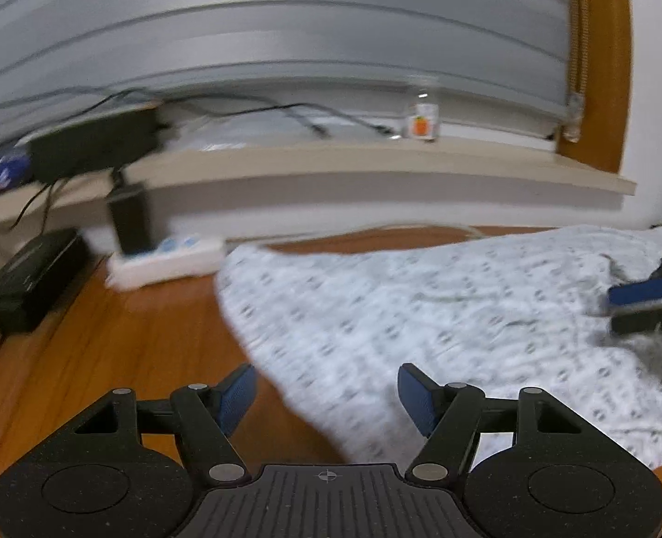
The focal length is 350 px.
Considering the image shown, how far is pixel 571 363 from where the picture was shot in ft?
0.576

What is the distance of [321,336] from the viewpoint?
0.211m

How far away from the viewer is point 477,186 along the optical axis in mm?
418

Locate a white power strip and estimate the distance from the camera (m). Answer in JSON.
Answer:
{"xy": [168, 259], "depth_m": 0.281}

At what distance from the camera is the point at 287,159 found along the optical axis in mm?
318

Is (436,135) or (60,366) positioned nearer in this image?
(60,366)

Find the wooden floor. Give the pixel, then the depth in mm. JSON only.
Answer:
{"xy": [126, 350], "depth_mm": 202}

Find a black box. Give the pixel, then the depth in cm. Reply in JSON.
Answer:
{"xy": [38, 278], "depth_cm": 23.2}

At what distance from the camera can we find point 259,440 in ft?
0.503

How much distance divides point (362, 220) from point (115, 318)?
28.2 cm

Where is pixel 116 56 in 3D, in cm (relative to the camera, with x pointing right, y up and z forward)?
(-25.8, 26.1, 30.6)

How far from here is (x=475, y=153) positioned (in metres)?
0.360

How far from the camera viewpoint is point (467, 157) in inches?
13.70

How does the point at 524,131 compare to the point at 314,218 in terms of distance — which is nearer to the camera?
the point at 314,218

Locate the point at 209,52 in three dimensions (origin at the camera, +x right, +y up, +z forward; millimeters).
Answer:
(-141, 256, 335)

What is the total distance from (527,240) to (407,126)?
0.643 feet

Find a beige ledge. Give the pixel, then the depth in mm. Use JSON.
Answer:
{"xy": [367, 165], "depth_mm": 333}

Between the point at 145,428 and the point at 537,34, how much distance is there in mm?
633

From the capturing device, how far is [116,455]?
0.055 metres

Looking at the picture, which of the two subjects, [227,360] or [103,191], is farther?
[103,191]

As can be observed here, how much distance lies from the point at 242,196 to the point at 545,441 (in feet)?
1.172

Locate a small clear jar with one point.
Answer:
(422, 118)

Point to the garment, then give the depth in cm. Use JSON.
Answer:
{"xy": [436, 322], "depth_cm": 22.2}
